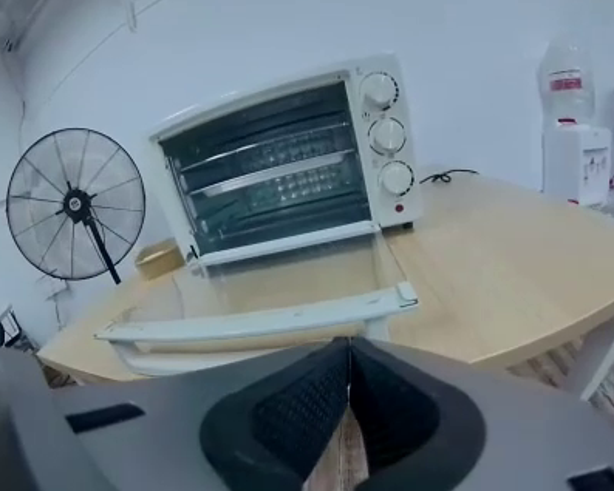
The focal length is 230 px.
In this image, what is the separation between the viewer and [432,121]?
97.4cm

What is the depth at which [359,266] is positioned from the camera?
1.020 feet

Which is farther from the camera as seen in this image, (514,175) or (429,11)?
(514,175)

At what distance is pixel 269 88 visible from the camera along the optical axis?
284 mm

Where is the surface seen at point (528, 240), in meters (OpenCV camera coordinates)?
(0.290, -0.001, 0.227)

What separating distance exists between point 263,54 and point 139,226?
1.138 metres

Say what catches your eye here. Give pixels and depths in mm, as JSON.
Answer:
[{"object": "oven", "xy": [285, 172], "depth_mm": 369}]

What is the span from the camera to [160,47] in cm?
103.2

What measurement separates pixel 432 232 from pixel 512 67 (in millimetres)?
1359

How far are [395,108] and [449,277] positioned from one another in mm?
232

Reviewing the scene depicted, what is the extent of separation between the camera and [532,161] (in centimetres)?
92.9

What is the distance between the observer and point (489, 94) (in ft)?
2.778

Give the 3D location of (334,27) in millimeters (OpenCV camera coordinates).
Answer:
(95, -1078, 869)

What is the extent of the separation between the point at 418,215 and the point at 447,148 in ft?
3.278

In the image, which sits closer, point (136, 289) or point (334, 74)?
point (334, 74)

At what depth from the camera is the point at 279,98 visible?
0.978 feet

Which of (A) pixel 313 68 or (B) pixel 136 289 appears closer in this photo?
(A) pixel 313 68

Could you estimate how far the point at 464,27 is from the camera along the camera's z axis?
2.384ft
